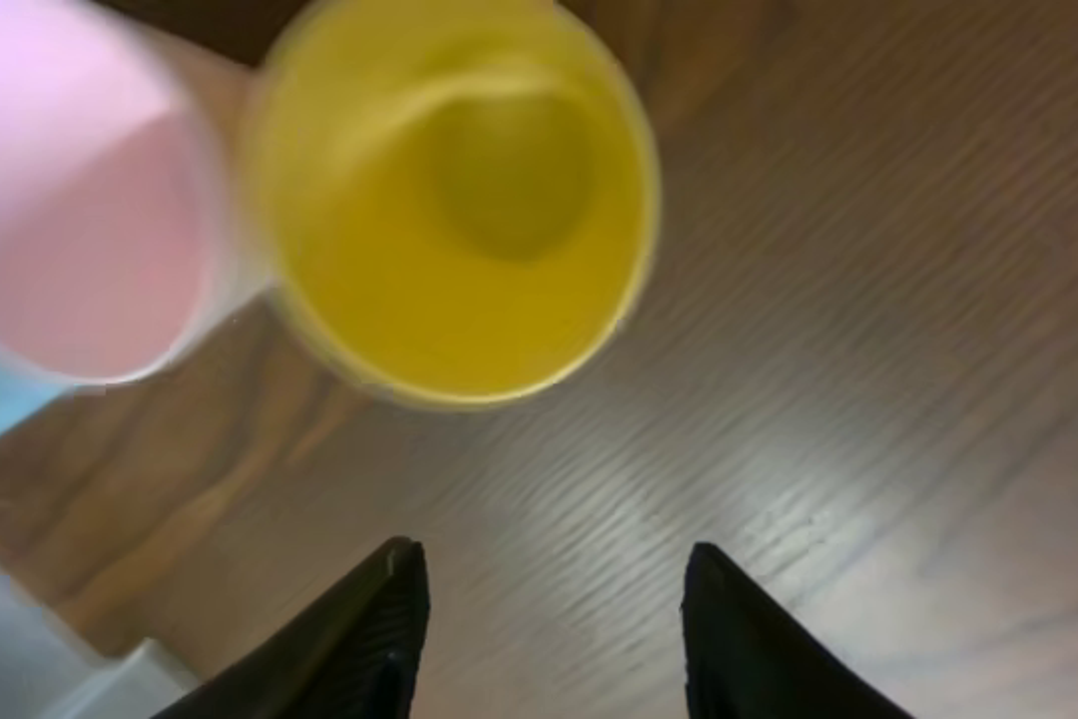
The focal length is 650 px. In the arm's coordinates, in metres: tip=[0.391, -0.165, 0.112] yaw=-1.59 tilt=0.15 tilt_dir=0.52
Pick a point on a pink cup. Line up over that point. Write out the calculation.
Pink cup: at (64, 190)
Spot straight below the gripper: (579, 354)
Offset right in the image ≈ -0.099 m
Offset up in the image ≈ 0.055 m
Image right, in the arm's axes = (cos(yaw), sin(yaw)) = (cos(-1.59), sin(-1.59)) = (-0.019, -1.000)
Image up, in the arm's axes = (-sin(yaw), cos(yaw)) = (1.000, -0.019)
Move = offset right × image right + offset up × image up = -0.099 × (-0.019, -1.000) + 0.055 × (1.000, -0.019) = (0.057, 0.098) m
Target = tip + move = (0.391, -0.165) + (0.057, 0.098) = (0.448, -0.067) m
Length of the move = √(0.057² + 0.098²) = 0.113 m
Lined up before moving (within 0.02 m)? 0.113 ≥ 0.02, so no
